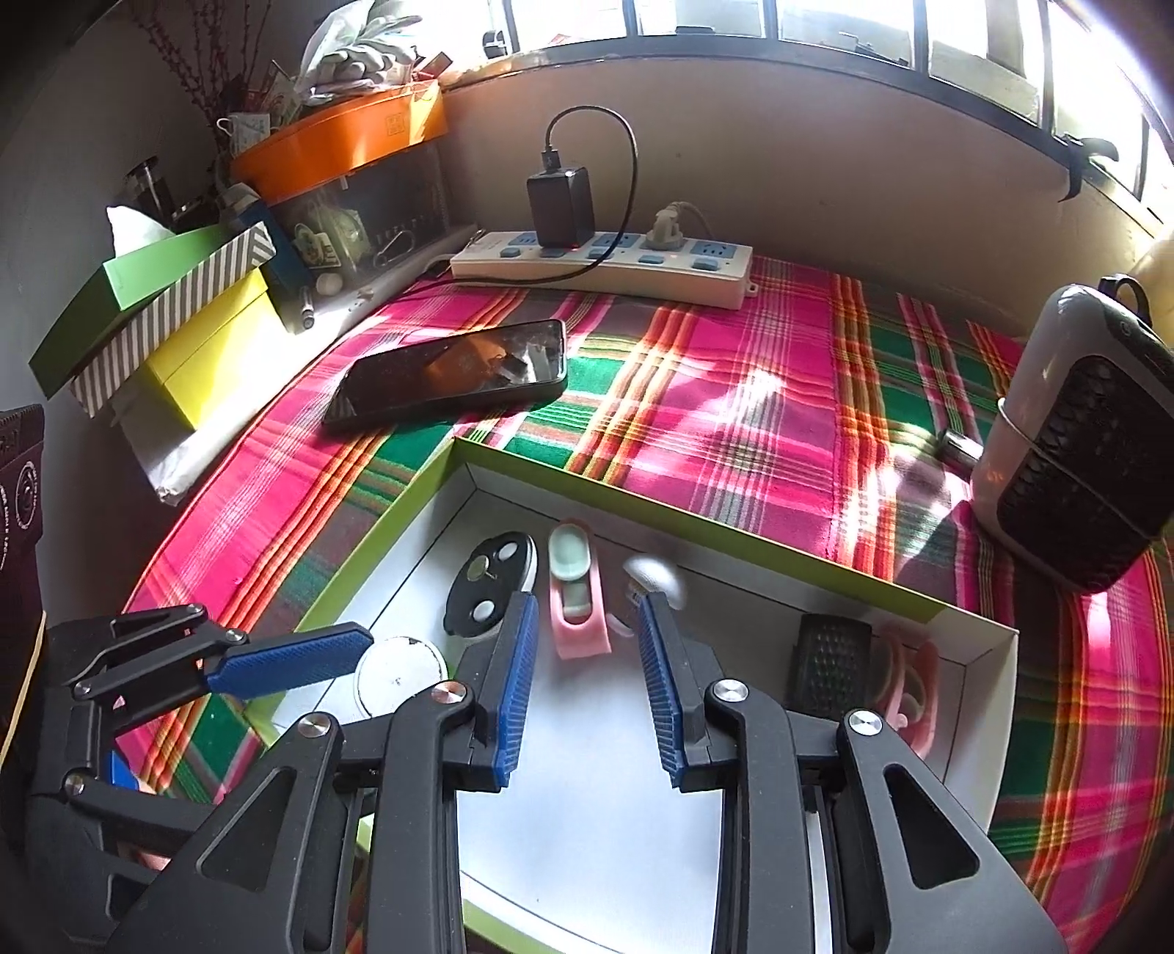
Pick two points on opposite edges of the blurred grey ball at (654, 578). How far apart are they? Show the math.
Physical size: about 2.2 cm
Edge pixels: (624, 569), (686, 589)
Size in the image = sqrt((686 - 624)^2 + (589 - 569)^2) = 65 px
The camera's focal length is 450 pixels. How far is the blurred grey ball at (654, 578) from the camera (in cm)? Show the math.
Distance = focal length * physical size / size in the image = 450 * 2.2 / 65 = 15.2 cm
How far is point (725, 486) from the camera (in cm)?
19.7
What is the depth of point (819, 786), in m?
0.062
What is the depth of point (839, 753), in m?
0.062
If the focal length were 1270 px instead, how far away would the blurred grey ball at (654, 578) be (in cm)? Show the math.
Distance = focal length * physical size / size in the image = 1270 * 2.2 / 65 = 43.0 cm
